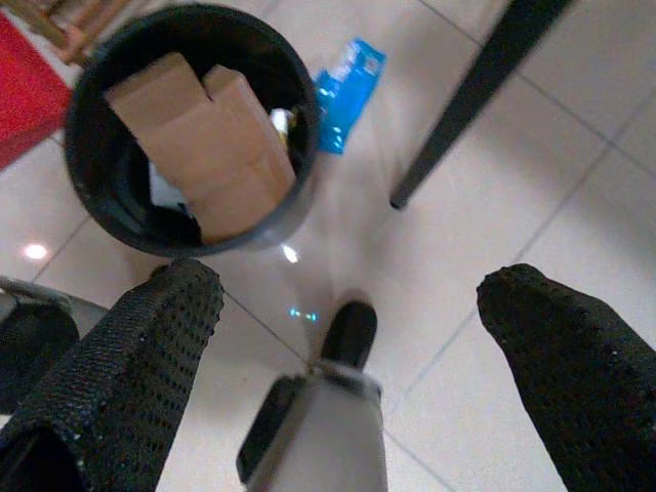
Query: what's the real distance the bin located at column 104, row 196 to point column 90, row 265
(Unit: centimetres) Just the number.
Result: 23.2
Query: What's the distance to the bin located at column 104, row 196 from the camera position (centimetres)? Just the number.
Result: 45.3
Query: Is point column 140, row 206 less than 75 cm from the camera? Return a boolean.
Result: true
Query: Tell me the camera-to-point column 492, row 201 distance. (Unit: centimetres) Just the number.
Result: 62.2
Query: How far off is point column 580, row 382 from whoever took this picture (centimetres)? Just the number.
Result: 7.0
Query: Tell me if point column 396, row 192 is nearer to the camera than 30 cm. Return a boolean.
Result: false
